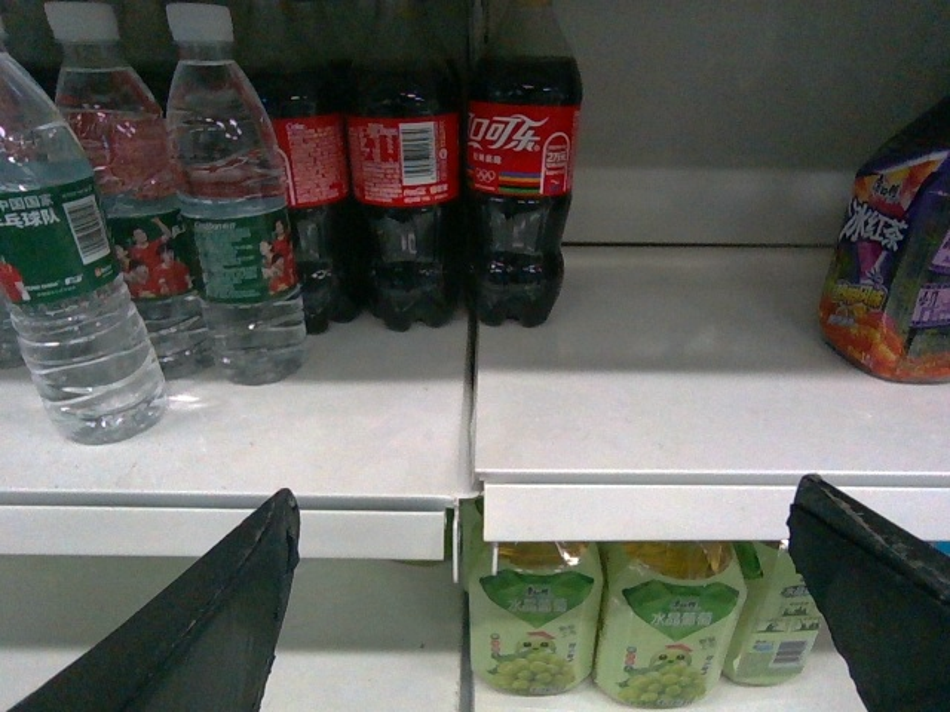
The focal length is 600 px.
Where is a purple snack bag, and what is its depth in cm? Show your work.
Position in the image: (891, 252)
Edge pixels: (883, 144), (883, 378)
Apparent size = 378 − 144 = 234 px
Physical size ≈ 15.0 cm
Depth = focal length × physical size ÷ apparent size = 600 × 15.0 ÷ 234 = 38.5 cm
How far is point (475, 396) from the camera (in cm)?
38.1
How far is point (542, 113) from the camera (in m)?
0.381
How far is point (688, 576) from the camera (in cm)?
39.8
